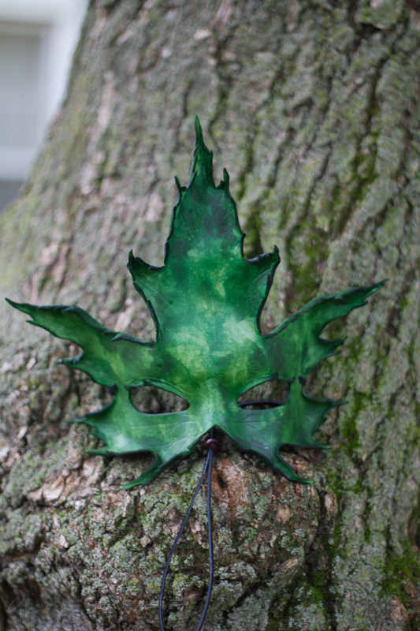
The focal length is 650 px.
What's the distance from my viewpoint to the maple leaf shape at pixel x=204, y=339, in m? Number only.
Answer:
0.401
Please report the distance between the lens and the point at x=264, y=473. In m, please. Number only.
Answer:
0.409
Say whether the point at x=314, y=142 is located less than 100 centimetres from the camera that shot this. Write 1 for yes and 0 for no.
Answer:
1
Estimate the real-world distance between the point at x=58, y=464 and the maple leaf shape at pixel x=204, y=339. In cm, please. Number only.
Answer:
13.7
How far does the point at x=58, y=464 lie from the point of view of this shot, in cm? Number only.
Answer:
44.0
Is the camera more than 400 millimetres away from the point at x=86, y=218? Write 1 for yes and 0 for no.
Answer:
1
